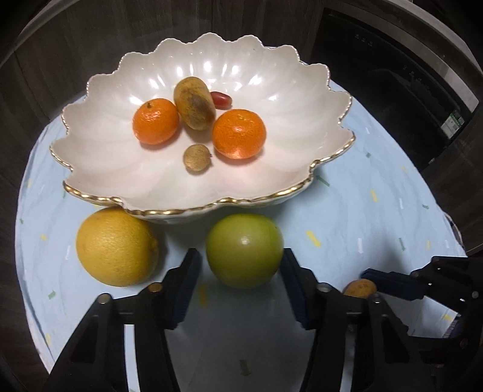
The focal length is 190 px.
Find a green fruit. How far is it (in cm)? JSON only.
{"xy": [245, 244], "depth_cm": 9.2}
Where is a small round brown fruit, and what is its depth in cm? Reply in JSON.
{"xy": [196, 157], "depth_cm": 13.7}
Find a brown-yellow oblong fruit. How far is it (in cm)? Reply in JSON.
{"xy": [193, 99], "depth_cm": 12.5}
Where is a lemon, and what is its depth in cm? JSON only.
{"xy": [116, 245], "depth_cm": 8.3}
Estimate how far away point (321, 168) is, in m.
0.170
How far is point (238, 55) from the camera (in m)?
0.199
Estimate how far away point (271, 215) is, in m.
0.146
